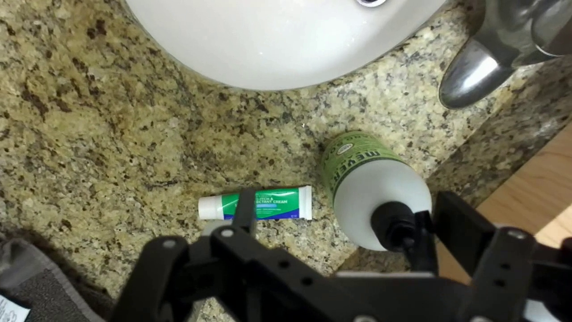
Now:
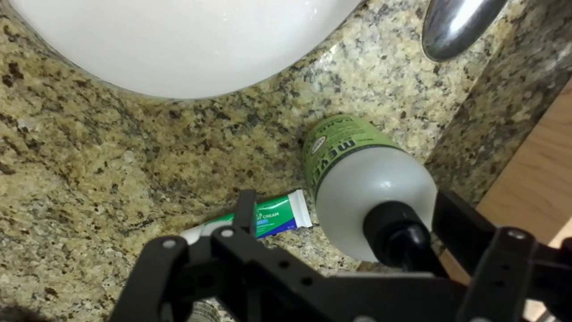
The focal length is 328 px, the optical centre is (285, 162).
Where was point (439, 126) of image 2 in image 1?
[436, 161]
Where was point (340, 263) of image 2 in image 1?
[326, 258]
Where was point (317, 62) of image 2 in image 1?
[352, 84]
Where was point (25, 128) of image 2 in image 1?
[92, 76]
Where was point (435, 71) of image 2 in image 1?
[444, 115]
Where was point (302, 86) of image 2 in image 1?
[334, 100]
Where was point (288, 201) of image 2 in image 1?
[297, 193]
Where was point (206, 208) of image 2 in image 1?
[225, 182]
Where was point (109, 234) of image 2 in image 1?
[135, 185]
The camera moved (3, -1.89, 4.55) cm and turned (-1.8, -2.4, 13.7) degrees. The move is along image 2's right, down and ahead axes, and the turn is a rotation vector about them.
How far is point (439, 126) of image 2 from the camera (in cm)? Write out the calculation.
Match in image 1: (436, 161)
Lens distortion: small
Corrected for the turn = (436, 161) rotated by (1.8, 2.4, -13.7) degrees = (447, 112)
Shift in y = 112 - 126 = -14 px
Pixels from centre = 112 - 162 = -50 px
Depth = (focal length * move down - pixels from centre * move ahead) / shift = (328 * (-1.89) - (-50) * 4.55) / (-14) = (-619.92 - (-227.5)) / (-14) = -392.42 / (-14) = 28.0 cm
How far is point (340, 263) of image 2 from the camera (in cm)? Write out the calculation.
Match in image 1: (326, 258)
Lens distortion: small
Corrected for the turn = (326, 258) rotated by (1.8, 2.4, -13.7) degrees = (360, 234)
Shift in y = 234 - 263 = -29 px
Pixels from centre = 234 - 162 = 72 px
Depth = (focal length * move down - pixels from centre * move ahead) / shift = (328 * (-1.89) - 72 * 4.55) / (-29) = (-619.92 - 327.6) / (-29) = -947.52 / (-29) = 32.7 cm
